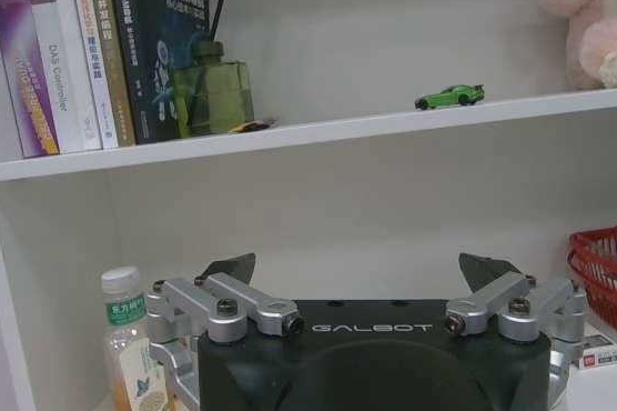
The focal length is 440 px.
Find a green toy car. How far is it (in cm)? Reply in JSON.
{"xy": [458, 94], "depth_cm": 50.4}
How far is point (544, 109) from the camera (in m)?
0.45
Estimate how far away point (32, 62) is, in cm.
49.1
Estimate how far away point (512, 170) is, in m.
0.70
